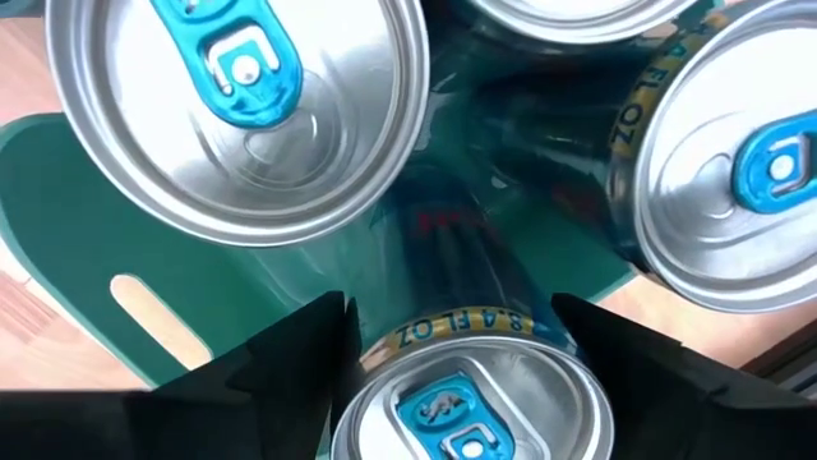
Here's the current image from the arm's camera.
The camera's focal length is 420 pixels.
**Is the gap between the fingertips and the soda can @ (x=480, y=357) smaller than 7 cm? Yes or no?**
Yes

